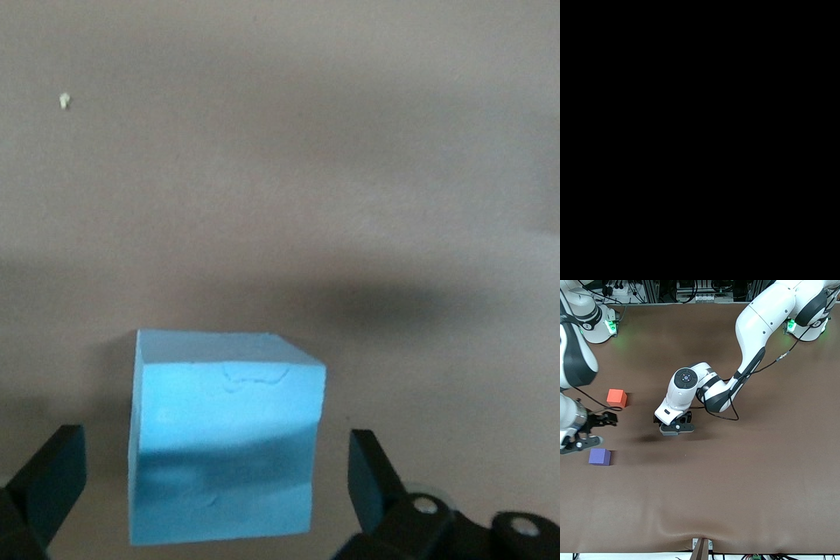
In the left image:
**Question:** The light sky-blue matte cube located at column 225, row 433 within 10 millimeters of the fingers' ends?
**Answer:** No

